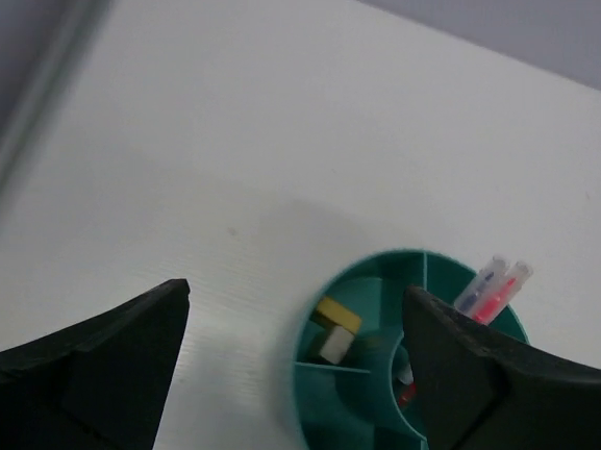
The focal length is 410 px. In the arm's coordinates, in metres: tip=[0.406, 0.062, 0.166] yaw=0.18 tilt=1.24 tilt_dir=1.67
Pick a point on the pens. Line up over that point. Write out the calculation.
Pens: at (492, 289)
Spot straight below the gripper: (249, 343)
Offset right in the image ≈ 0.088 m
Offset up in the image ≈ 0.008 m
Image right, in the arm's axes = (cos(yaw), sin(yaw)) = (cos(0.18), sin(0.18)) = (0.984, 0.179)
Image up, in the arm's axes = (-sin(yaw), cos(yaw)) = (-0.179, 0.984)
Move = offset right × image right + offset up × image up = 0.088 × (0.984, 0.179) + 0.008 × (-0.179, 0.984) = (0.085, 0.024) m
New position = tip + move = (0.406, 0.062) + (0.085, 0.024) = (0.491, 0.086) m
Distance to move = √(0.085² + 0.024²) = 0.088 m
Lined up already (within 0.02 m)? 0.088 ≥ 0.02, so no
